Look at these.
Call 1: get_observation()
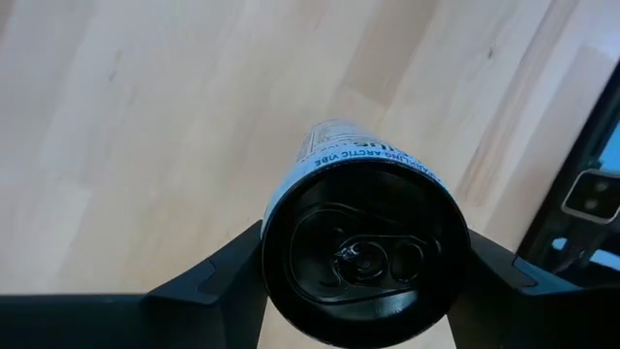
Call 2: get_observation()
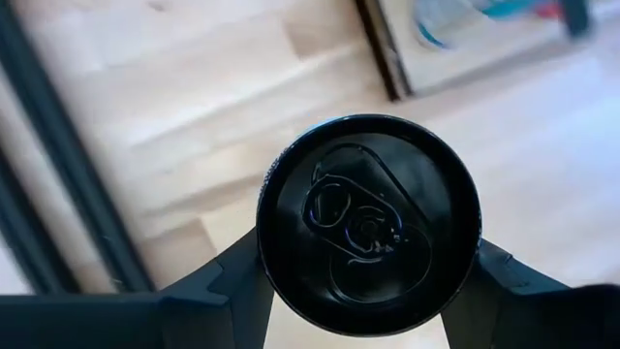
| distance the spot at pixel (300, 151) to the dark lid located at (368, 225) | 2.6cm |
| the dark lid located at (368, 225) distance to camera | 8.0cm |
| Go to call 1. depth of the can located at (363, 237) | 8.8cm |
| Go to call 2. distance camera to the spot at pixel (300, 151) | 8.0cm |
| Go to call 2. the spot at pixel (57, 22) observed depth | 24.2cm |
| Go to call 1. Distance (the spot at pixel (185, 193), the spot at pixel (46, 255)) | 11.9cm |
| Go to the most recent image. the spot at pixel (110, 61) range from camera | 25.1cm |
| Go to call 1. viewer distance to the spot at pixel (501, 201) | 30.1cm |
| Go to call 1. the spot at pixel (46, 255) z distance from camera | 24.7cm |
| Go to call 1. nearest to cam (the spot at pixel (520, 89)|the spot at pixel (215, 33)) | the spot at pixel (215, 33) |
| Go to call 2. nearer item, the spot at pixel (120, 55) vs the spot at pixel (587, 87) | the spot at pixel (120, 55) |
